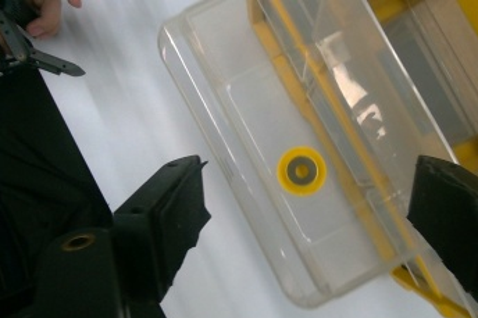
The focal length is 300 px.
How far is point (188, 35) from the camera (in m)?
0.12
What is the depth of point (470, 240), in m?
0.07
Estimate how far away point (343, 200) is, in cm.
40.2
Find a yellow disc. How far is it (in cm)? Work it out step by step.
Pixel: (302, 165)
Edges: (301, 147), (301, 195)
Apparent size = 195 − 147 = 48 px
Real size ≈ 6.2 cm
Distance from the camera = focal length × real size ÷ apparent size = 300 × 6.2 ÷ 48 = 38.8 cm
